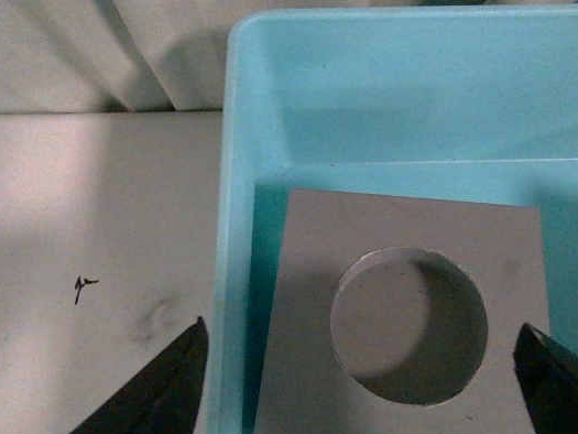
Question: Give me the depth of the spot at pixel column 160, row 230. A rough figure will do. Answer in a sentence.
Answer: The camera is 10 inches from the spot at pixel column 160, row 230.

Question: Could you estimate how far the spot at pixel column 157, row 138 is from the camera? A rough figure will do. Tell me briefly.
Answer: Roughly 11 inches.

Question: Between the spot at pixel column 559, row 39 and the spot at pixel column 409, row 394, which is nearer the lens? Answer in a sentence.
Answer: I'd say the spot at pixel column 409, row 394.

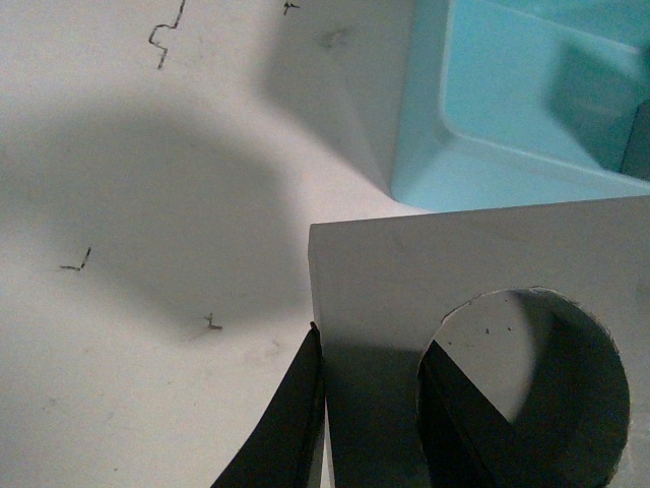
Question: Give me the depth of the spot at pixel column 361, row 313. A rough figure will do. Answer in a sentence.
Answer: The camera is 4 inches from the spot at pixel column 361, row 313.

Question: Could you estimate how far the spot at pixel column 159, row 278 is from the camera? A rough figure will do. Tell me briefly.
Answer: Roughly 10 inches.

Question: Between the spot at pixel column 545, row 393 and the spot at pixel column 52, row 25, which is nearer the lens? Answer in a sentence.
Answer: I'd say the spot at pixel column 545, row 393.

